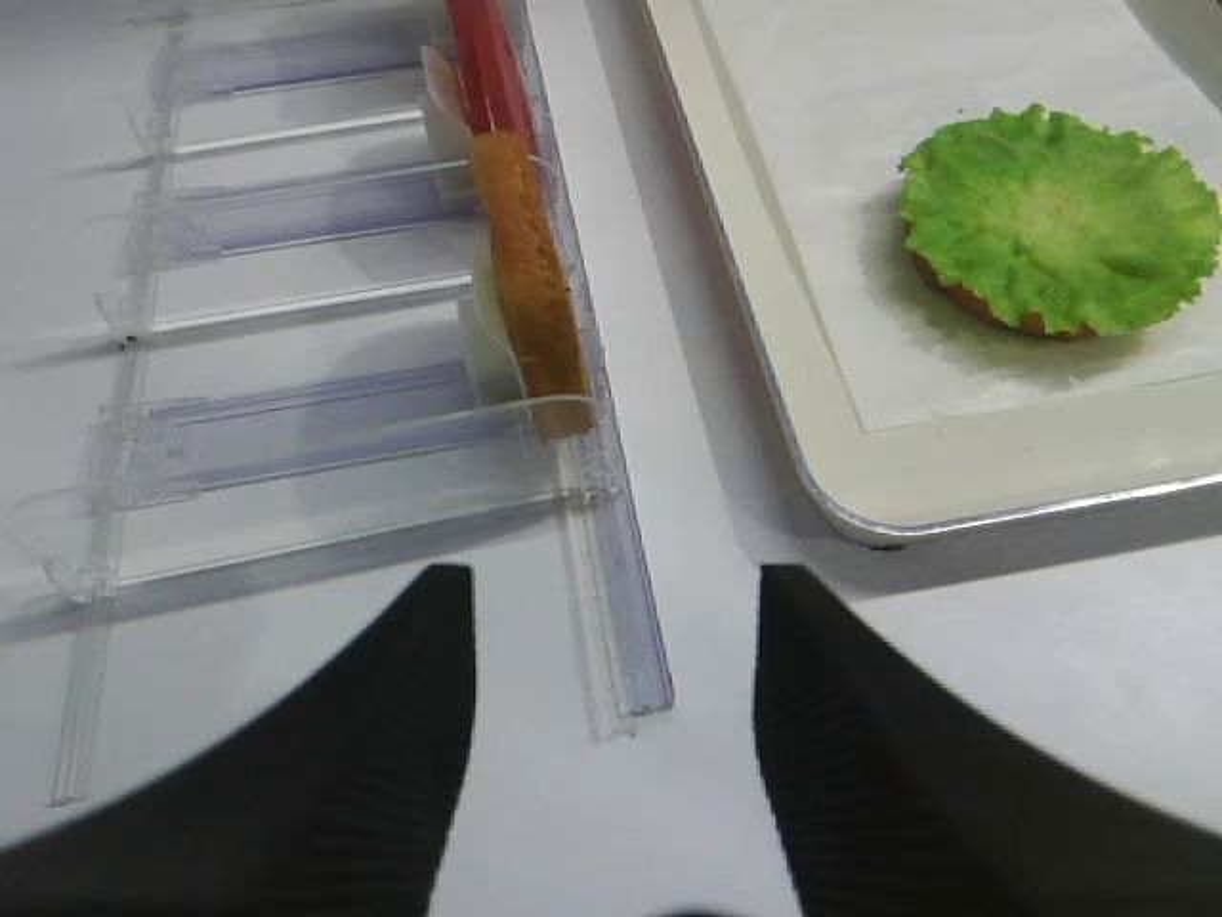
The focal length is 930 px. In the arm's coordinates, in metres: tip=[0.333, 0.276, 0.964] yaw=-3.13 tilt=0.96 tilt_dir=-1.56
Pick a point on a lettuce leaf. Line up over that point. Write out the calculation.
Lettuce leaf: pixel (1075, 224)
Where the gripper would land: (620, 846)
Gap right in the picture ≈ 0.172 m
Gap up in the picture ≈ 0.207 m
Picture right, in the arm's axes = (cos(yaw), sin(yaw)) = (cos(-3.13), sin(-3.13)) = (-1.000, -0.012)
Picture up, in the arm's axes = (-sin(yaw), cos(yaw)) = (0.012, -1.000)
Move = gap right × picture right + gap up × picture up = 0.172 × (-1.000, -0.012) + 0.207 × (0.012, -1.000) = (-0.170, -0.209) m
Goal = tip + move = (0.333, 0.276) + (-0.170, -0.209) = (0.163, 0.067) m
Distance to move = √((-0.170)² + (-0.209)²) = 0.269 m
Lined up already (within 0.02 m)? 0.269 ≥ 0.02, so no
